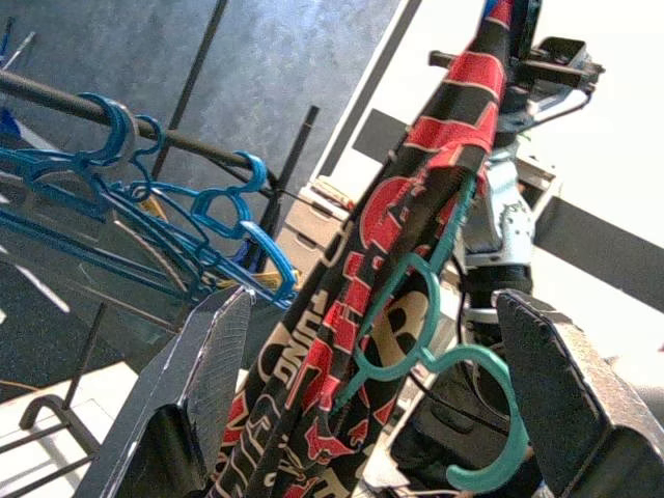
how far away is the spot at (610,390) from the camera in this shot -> 7.0 cm
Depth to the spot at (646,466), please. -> 6.4 cm
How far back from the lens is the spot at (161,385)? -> 7.1 cm
